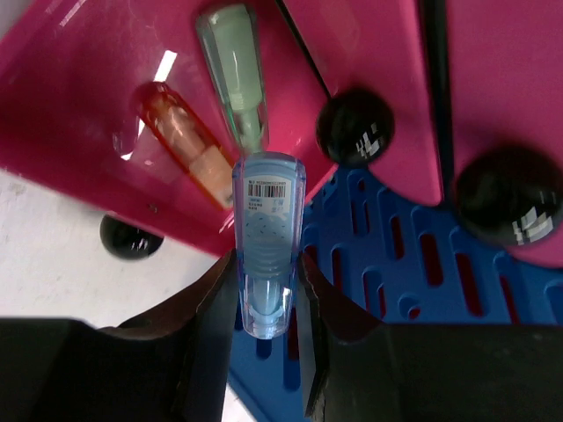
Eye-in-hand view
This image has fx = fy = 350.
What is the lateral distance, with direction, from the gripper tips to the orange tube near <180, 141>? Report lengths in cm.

4 cm to the left

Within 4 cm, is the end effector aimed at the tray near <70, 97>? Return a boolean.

false

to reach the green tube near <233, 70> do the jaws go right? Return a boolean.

false

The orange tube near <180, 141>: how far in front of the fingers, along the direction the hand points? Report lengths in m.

roughly 0.05 m

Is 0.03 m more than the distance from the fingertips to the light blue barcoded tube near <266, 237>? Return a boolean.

true

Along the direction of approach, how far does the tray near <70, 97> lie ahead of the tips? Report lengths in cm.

roughly 4 cm

